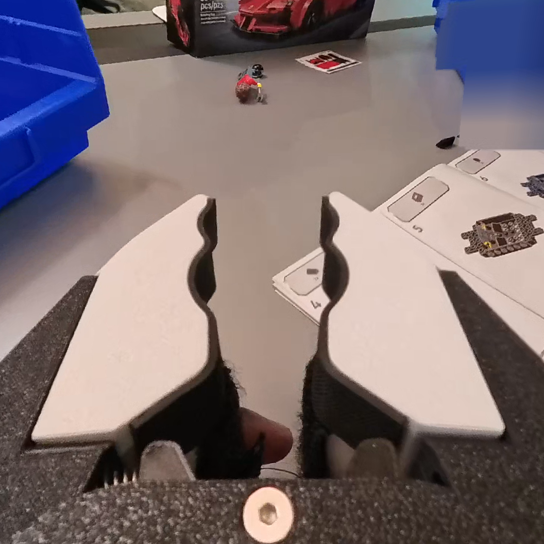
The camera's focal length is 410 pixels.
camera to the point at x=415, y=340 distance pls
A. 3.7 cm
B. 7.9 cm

B

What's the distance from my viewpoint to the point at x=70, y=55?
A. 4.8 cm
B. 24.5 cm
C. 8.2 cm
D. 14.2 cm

B

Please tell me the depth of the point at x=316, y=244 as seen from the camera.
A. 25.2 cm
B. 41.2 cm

A

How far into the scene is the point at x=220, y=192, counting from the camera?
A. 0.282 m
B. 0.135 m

A

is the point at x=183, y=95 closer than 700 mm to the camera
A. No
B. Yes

B

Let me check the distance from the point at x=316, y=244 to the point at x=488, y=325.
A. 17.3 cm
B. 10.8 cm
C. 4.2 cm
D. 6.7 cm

A

